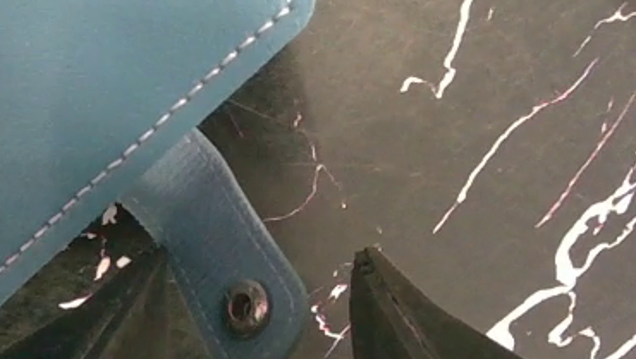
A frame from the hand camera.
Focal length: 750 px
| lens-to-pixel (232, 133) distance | 15 centimeters |
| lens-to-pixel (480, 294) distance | 20 centimeters |
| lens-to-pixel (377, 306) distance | 12 centimeters |
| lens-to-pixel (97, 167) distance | 9 centimeters |
